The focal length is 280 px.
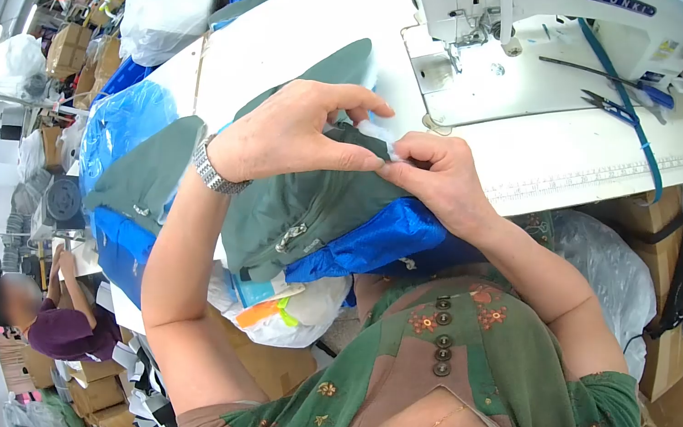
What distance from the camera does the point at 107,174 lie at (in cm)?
49.6

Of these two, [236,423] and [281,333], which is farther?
[281,333]

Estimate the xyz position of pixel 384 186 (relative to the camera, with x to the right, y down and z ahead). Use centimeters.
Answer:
(3.8, -2.4, 24.9)

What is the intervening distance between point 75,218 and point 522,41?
114.0 cm

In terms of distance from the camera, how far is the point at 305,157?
0.18 m

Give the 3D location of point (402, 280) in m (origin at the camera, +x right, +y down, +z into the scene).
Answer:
(0.105, 0.115, 0.471)

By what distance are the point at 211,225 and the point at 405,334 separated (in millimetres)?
194

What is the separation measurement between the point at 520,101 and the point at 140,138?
77.2 cm

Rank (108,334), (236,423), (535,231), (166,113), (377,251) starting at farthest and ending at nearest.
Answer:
(108,334) > (166,113) > (535,231) > (377,251) > (236,423)

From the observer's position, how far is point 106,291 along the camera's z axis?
2.350ft

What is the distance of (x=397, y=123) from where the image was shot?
35.7 centimetres

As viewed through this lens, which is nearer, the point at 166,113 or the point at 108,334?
the point at 166,113

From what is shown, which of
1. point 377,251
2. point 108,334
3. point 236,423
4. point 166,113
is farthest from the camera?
point 108,334

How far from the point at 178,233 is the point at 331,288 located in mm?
461

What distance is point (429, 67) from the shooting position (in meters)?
0.34

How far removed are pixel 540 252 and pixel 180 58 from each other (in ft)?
2.53

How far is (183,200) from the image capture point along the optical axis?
183 mm

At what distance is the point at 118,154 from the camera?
1.797ft

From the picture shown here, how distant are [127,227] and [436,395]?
2.060ft

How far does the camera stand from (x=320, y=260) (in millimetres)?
369

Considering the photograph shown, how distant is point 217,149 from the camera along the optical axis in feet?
0.57

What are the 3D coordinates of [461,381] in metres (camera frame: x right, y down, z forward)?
(0.099, 0.133, 0.184)

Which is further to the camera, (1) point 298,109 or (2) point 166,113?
(2) point 166,113
